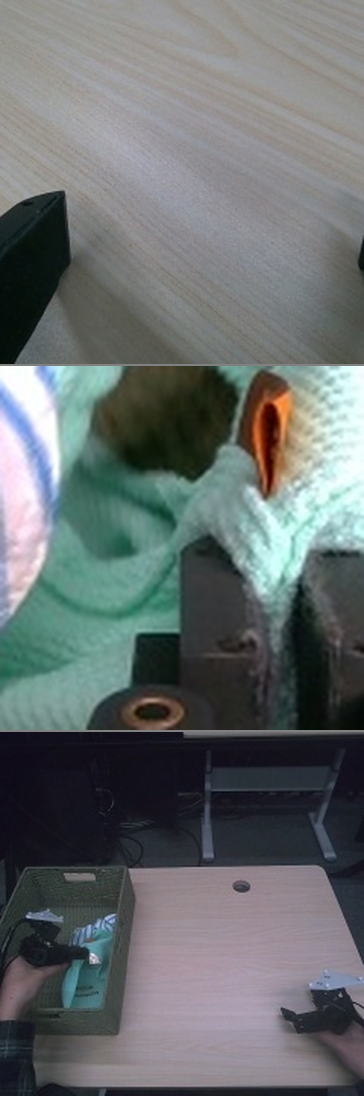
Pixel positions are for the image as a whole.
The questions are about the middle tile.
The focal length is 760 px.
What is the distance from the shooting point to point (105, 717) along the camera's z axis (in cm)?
7.2

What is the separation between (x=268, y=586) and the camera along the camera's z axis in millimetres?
95

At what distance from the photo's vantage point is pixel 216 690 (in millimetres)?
79

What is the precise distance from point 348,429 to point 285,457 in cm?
1.1

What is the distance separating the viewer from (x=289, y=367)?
4.96 inches

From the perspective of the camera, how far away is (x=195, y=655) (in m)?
0.079

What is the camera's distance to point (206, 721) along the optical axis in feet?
0.230

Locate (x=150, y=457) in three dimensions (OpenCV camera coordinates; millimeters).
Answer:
(-8, -25, 206)

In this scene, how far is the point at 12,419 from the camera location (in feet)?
0.399

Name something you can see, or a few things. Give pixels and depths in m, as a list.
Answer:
- small orange tag (261,433): 0.117 m

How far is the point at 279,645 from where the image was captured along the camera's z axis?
9.4cm

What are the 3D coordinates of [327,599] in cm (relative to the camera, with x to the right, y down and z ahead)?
(1.7, 0.6, 8.8)

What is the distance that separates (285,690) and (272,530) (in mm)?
20
